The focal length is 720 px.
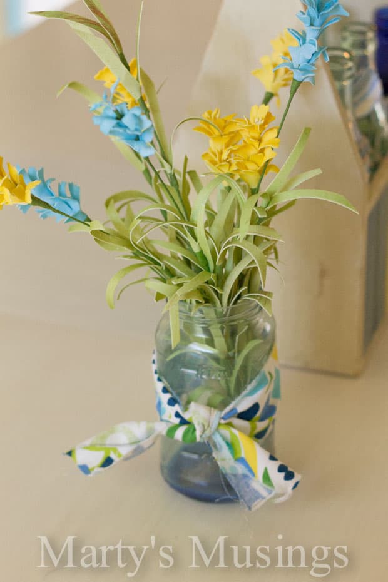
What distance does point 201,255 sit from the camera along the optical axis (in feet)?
1.88

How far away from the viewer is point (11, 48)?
90 cm

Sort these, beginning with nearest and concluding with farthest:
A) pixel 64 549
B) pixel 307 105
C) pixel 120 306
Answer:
pixel 64 549, pixel 307 105, pixel 120 306

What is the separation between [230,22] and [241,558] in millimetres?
503

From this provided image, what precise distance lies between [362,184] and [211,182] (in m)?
0.26

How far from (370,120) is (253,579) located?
0.54m

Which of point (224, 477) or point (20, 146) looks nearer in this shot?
point (224, 477)

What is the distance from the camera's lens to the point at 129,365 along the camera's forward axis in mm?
848

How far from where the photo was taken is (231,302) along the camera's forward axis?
592 millimetres

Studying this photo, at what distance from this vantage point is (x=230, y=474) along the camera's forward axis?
605 mm

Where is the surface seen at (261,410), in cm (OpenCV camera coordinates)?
(6, 10, 62)

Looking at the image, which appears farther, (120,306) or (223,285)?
(120,306)

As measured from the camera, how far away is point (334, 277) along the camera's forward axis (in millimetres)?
780

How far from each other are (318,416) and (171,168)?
0.34 metres

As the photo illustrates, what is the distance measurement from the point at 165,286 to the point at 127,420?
0.75 ft

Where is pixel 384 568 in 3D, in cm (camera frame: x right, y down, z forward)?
(15, 22, 56)

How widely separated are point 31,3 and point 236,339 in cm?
73

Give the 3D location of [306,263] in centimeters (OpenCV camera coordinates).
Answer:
(12, -3, 79)

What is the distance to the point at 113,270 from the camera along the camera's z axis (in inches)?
36.3

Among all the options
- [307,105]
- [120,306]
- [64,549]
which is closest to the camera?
[64,549]

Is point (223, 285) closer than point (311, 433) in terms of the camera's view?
Yes

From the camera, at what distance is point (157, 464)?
687 millimetres

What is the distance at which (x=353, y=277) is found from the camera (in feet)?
2.54
